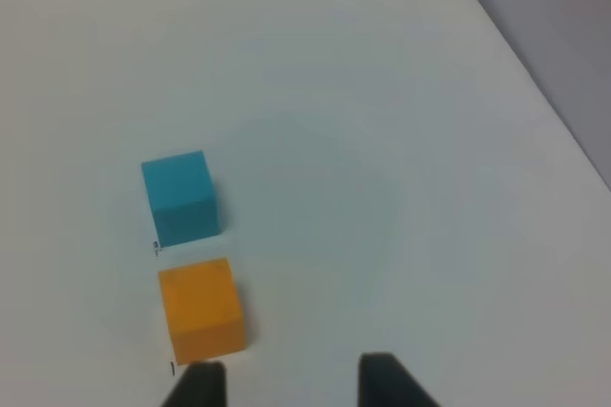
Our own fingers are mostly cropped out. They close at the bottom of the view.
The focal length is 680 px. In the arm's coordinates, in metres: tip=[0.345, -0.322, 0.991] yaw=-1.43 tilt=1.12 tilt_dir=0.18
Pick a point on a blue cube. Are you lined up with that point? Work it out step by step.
Blue cube: pixel (178, 180)
Going straight down, the gripper lands: below the image
Offset right in the image ≈ -0.060 m
Offset up in the image ≈ 0.243 m
Image right, in the arm's axes = (cos(yaw), sin(yaw)) = (cos(-1.43), sin(-1.43)) = (0.140, -0.990)
Image up, in the arm's axes = (-sin(yaw), cos(yaw)) = (0.990, 0.140)
Move = offset right * image right + offset up * image up = -0.060 * (0.140, -0.990) + 0.243 * (0.990, 0.140) = (0.232, 0.093) m
Target = tip + move = (0.345, -0.322) + (0.232, 0.093) = (0.577, -0.229) m
Distance to move = sqrt(0.232^2 + 0.093^2) = 0.250 m
Lined up (within 0.02 m)? 0.250 >= 0.02, so no
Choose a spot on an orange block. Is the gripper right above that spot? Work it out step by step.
Orange block: pixel (203, 310)
Going straight down, the gripper lands: below the image
Offset right in the image ≈ -0.041 m
Offset up in the image ≈ 0.149 m
Image right, in the arm's axes = (cos(yaw), sin(yaw)) = (cos(-1.43), sin(-1.43)) = (0.140, -0.990)
Image up, in the arm's axes = (-sin(yaw), cos(yaw)) = (0.990, 0.140)
Move = offset right * image right + offset up * image up = -0.041 * (0.140, -0.990) + 0.149 * (0.990, 0.140) = (0.142, 0.061) m
Target = tip + move = (0.345, -0.322) + (0.142, 0.061) = (0.487, -0.261) m
Distance to move = sqrt(0.142^2 + 0.061^2) = 0.155 m
Lined up (within 0.02 m)? 0.155 >= 0.02, so no
